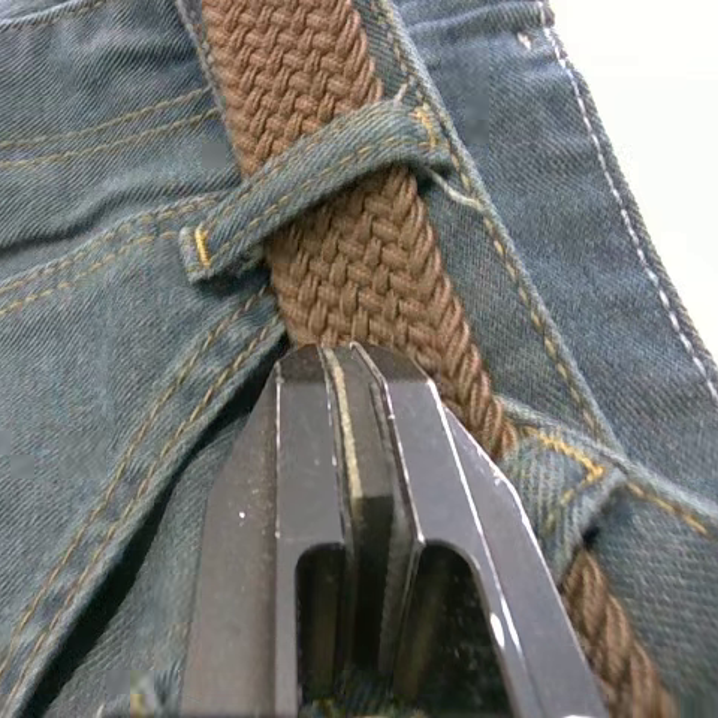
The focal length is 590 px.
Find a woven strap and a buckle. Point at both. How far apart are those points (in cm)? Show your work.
Woven strap: pixel (359, 272), depth ~ 9.7 cm
Buckle: pixel (368, 545), depth ~ 6.1 cm
Gap in the image plane ~ 3.3 cm
Depth gap = 9.7 - 6.1 = 3.6 cm
Total distance = sqrt(gap in the image plane**2 + depth gap**2) = sqrt(3.3**2 + 3.6**2) = 4.9 cm
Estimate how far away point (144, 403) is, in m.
0.100
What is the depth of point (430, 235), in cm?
9.8
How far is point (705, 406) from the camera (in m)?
0.089
